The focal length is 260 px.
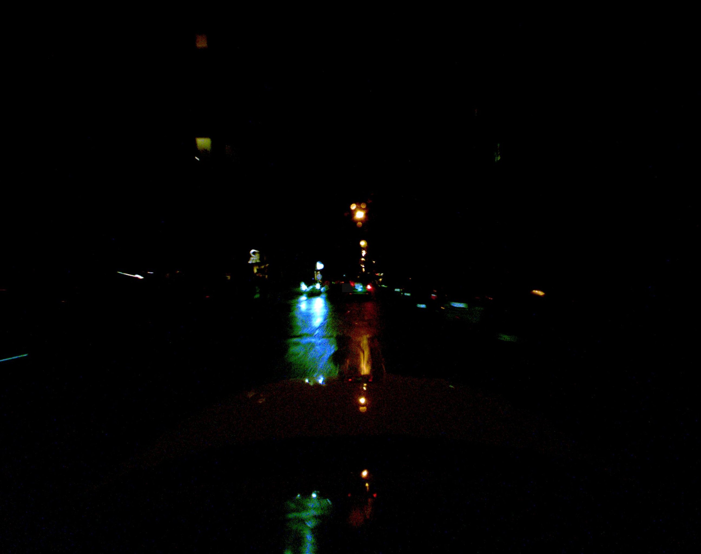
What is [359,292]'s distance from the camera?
1903 centimetres

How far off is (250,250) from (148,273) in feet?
20.0

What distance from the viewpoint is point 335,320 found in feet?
31.7

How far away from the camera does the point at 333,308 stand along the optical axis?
532 inches

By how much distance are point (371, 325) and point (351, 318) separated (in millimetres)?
1797

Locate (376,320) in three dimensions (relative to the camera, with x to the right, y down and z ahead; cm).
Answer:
(76, 163, 956)

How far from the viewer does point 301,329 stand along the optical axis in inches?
322

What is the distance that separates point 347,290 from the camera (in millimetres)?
19334

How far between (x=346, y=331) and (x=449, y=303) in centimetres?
304

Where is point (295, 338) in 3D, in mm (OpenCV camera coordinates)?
(-1661, 1705, 7226)

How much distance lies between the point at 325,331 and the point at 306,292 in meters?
18.1

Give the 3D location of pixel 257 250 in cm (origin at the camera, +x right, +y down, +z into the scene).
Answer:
(-690, -173, 1843)

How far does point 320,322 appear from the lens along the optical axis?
9.21 metres

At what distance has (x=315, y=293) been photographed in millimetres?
25772

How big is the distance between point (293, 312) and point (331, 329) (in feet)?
14.0

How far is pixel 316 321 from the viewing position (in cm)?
946

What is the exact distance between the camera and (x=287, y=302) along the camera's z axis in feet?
57.1

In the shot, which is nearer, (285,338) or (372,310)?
(285,338)

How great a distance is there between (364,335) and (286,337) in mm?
2182
